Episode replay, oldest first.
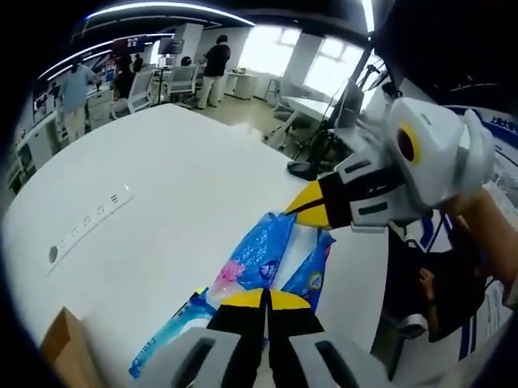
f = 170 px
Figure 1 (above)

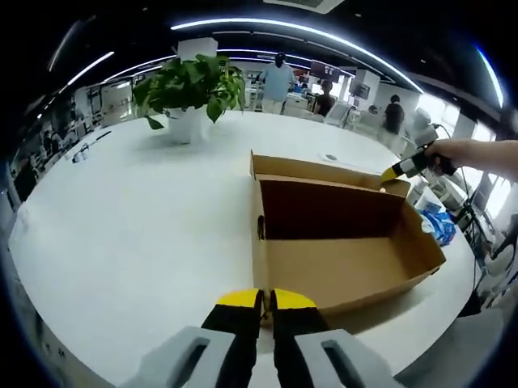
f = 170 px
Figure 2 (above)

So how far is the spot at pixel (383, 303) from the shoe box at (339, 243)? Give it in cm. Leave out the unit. 13.1
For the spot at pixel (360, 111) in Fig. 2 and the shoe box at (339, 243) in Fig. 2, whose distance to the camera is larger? spot at pixel (360, 111) in Fig. 2
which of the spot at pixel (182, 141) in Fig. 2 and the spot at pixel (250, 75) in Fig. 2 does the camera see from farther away spot at pixel (250, 75) in Fig. 2
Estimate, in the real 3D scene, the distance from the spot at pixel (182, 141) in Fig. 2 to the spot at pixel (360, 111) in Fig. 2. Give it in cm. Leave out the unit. 314.6
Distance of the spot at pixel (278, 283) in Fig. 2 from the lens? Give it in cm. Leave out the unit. 19.7
